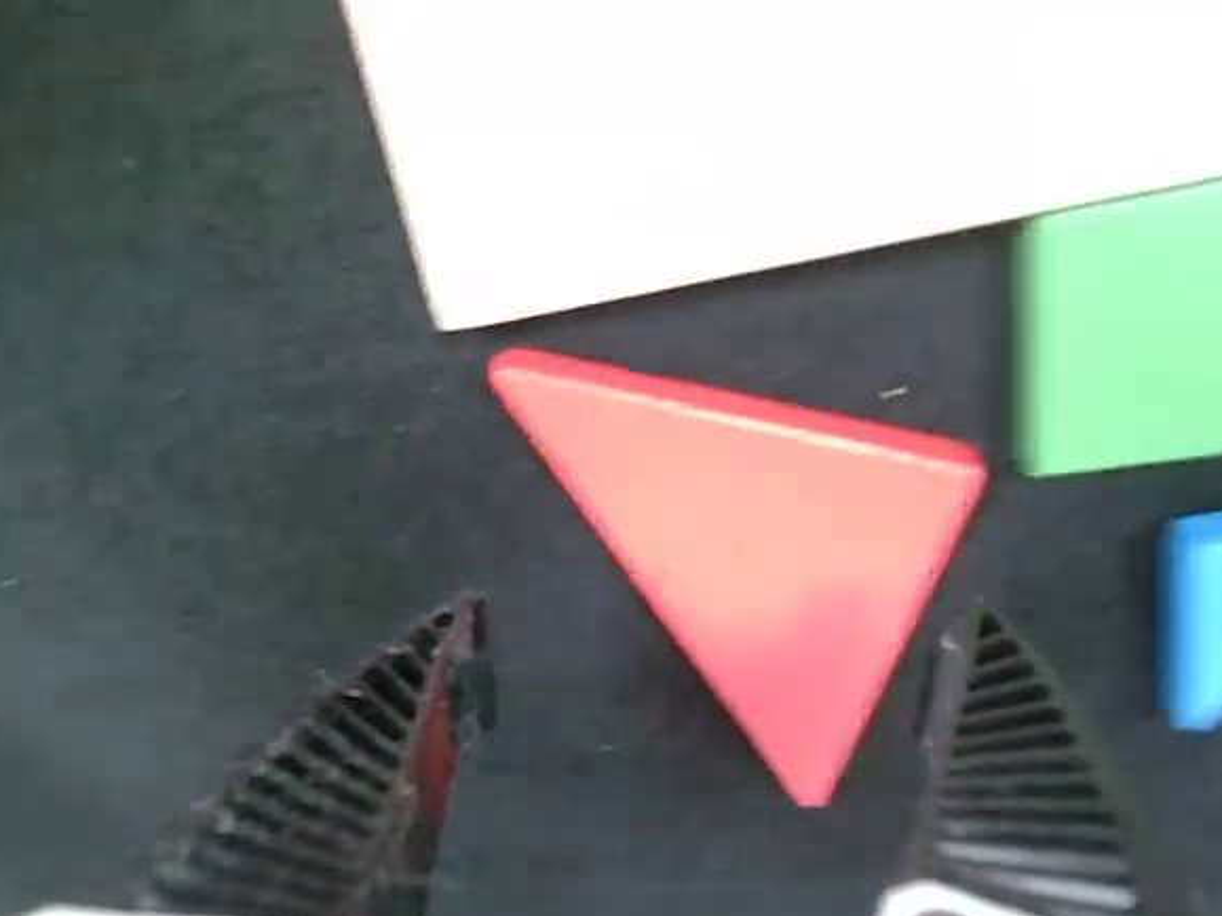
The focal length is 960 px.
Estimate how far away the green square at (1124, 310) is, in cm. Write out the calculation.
Actual size ≈ 3.7 cm
Edges: (1124, 201), (1124, 467)
Size in pixels = 467 - 201 = 266 px
Distance from the camera = focal length × actual size / size in pixels = 960 × 3.7 / 266 = 13.4 cm
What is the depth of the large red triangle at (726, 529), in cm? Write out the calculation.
Actual size ≈ 4.5 cm
Edges: (639, 594), (872, 422)
Size in pixels = √((872 - 639)² + (594 - 422)²) = 290 px
Distance from the camera = focal length × actual size / size in pixels = 960 × 4.5 / 290 = 14.9 cm
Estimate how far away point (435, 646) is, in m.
0.12
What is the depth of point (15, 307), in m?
0.15
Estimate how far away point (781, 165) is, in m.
0.12
